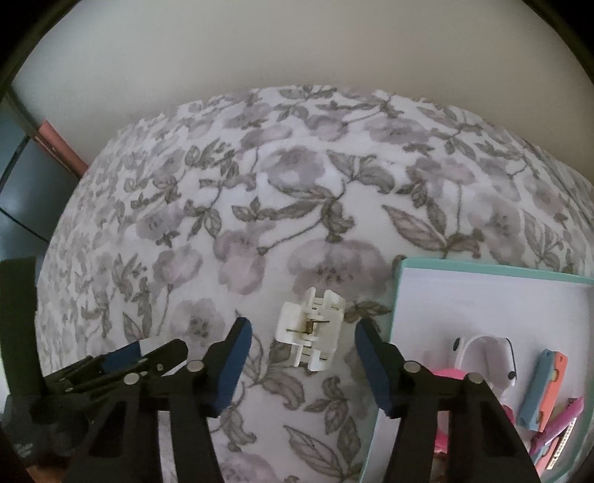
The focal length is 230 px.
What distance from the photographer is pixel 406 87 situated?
0.822 ft

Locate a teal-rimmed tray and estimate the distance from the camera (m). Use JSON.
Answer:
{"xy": [483, 270], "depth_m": 0.128}

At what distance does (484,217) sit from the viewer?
15.8 centimetres

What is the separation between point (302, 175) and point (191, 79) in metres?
0.407

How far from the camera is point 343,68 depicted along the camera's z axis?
26.2 centimetres

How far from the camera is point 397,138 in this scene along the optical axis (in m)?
0.213

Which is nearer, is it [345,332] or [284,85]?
[345,332]

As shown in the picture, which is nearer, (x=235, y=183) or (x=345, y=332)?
(x=345, y=332)

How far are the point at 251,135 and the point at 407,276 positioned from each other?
249mm

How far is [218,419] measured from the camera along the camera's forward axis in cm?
14.9

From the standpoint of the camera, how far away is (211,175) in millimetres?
246

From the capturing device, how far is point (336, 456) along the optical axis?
12.4cm

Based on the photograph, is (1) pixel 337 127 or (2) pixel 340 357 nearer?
(2) pixel 340 357

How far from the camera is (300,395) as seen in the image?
0.485 feet

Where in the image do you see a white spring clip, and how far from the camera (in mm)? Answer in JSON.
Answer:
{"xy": [311, 329], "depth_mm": 123}

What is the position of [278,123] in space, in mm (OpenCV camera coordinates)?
(-30, -182, 259)

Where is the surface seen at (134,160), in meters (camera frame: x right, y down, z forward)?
(-0.328, -0.201, 0.330)

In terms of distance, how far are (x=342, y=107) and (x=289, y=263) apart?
0.224 m

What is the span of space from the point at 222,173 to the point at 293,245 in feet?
0.438
